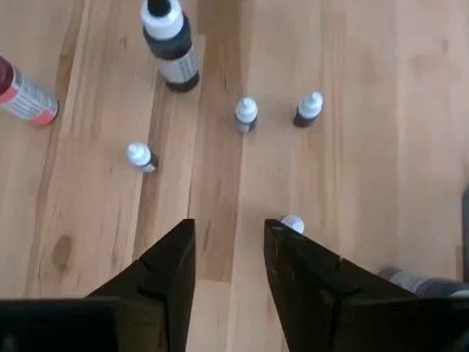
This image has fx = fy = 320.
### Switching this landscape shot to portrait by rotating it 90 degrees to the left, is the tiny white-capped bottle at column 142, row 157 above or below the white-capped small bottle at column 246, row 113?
Below

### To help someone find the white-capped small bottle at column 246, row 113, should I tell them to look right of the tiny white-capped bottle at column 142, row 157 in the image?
Yes

